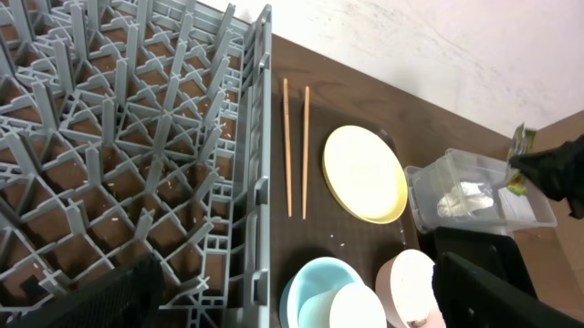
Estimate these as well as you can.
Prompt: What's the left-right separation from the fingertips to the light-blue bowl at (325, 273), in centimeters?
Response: 4.0 centimeters to the right

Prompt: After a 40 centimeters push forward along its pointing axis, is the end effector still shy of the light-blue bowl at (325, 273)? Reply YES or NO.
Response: NO

